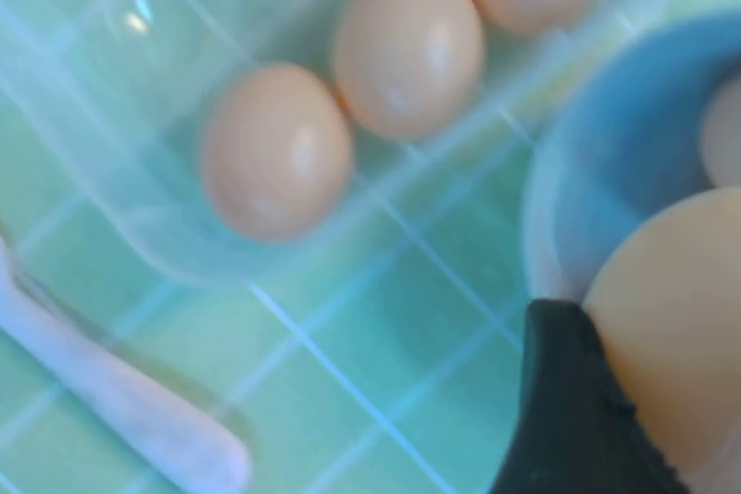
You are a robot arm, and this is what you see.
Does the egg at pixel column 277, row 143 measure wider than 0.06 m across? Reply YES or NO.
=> NO.
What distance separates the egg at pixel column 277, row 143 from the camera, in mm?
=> 223 mm, roughly.
